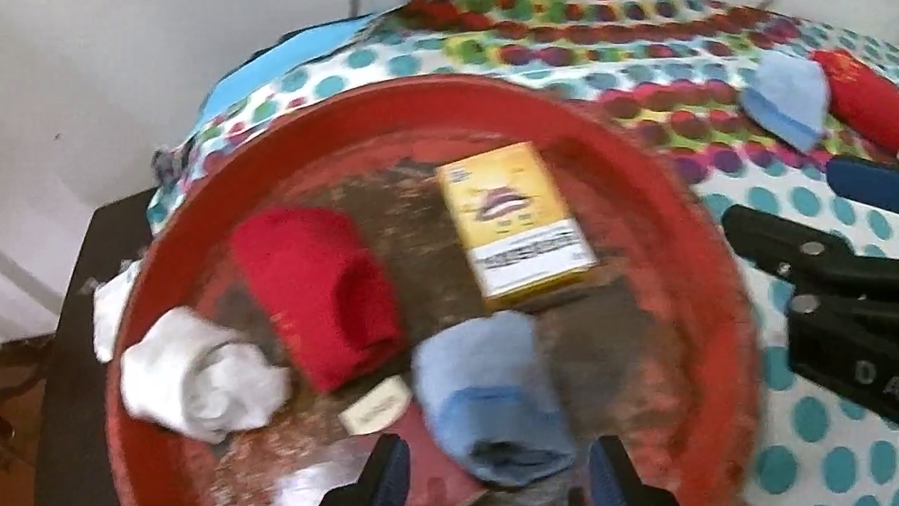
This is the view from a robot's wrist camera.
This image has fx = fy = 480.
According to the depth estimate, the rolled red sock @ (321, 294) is 7 inches from the camera.
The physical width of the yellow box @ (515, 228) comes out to 2 inches.
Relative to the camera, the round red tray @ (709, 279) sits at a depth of 8 inches.
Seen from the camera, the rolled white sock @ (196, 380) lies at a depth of 7 inches.
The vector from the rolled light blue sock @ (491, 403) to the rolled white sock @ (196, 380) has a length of 5 inches.
